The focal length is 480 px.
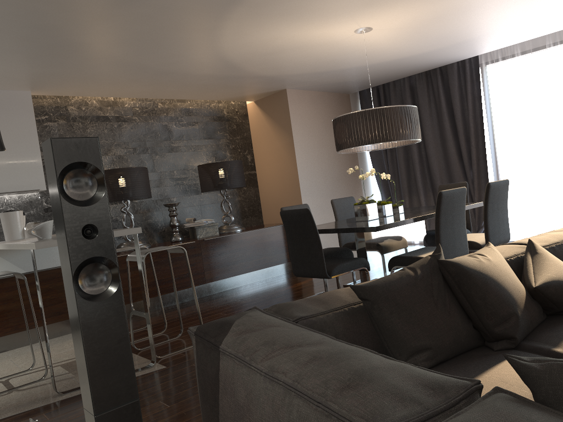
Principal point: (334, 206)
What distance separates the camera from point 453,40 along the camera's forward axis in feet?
17.2

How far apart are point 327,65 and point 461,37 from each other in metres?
1.50

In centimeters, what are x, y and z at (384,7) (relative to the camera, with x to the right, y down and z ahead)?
(41, -163, 396)

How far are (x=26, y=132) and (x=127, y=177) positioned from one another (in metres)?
1.05

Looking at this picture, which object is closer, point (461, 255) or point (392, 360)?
point (392, 360)

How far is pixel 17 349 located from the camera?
14.7 feet

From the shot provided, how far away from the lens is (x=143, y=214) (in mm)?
6058

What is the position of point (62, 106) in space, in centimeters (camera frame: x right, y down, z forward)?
(-310, -113, 551)

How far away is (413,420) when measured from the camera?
848mm

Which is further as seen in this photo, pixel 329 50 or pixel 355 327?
pixel 329 50

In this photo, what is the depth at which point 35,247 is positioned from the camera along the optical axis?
3.00m

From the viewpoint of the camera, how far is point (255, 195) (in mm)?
7222

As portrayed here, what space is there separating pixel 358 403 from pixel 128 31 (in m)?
3.69

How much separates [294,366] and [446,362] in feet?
2.40

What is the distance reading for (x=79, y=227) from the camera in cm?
101

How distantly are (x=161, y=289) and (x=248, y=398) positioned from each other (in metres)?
4.56

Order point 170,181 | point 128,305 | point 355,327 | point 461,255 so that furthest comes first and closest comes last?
point 170,181 > point 128,305 > point 461,255 > point 355,327

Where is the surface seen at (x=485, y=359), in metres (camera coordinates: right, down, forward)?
(0.51, 0.52, 1.65)

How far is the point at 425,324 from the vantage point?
1.70 metres

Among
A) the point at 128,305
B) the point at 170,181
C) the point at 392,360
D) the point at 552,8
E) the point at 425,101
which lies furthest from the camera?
the point at 425,101

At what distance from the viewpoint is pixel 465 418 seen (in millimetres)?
777

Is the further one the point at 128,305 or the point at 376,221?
the point at 128,305

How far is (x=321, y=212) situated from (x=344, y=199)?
1.43m
